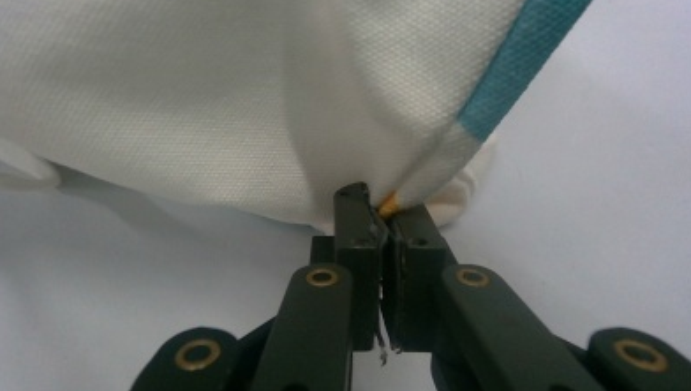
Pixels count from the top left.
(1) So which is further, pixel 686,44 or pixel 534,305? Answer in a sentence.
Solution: In this photo, of pixel 686,44 and pixel 534,305, the more distant one is pixel 686,44.
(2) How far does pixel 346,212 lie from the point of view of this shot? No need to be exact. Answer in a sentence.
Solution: The estimated depth of pixel 346,212 from the camera is 9 cm.
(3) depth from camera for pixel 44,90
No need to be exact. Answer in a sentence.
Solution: Relative to the camera, pixel 44,90 sits at a depth of 9 cm.
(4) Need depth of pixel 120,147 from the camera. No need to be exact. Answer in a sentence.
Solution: Judging by eye, pixel 120,147 is 10 cm from the camera.
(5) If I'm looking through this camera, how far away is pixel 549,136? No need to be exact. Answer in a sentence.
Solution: The camera is separated from pixel 549,136 by 17 cm.
